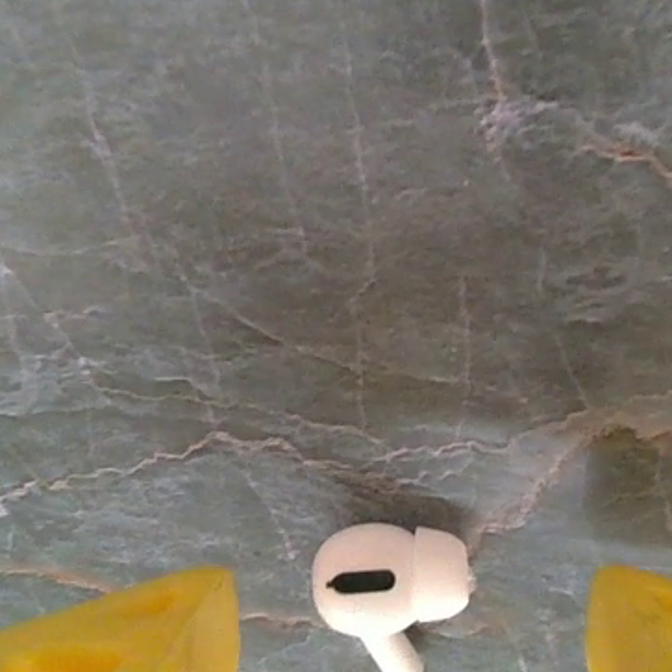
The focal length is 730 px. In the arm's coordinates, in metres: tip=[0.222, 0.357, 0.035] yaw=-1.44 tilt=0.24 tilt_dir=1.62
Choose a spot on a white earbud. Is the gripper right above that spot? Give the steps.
White earbud: at (389, 584)
Spot straight below the gripper: (423, 563)
Error right in the picture ≈ -0.004 m
Error up in the picture ≈ -0.002 m
Picture right, in the arm's axes = (cos(yaw), sin(yaw)) = (cos(-1.44), sin(-1.44)) = (0.130, -0.991)
Picture up, in the arm's axes = (-sin(yaw), cos(yaw)) = (0.991, 0.130)
Move = error right * picture right + error up * picture up = -0.004 * (0.130, -0.991) + (-0.002) * (0.991, 0.130) = (-0.003, 0.004) m
Goal = tip + move = (0.222, 0.357) + (-0.003, 0.004) = (0.219, 0.361) m
Length of the move = sqrt((-0.003)^2 + 0.004^2) = 0.005 m
Lined up (within 0.02 m)? 0.005 < 0.02, so yes
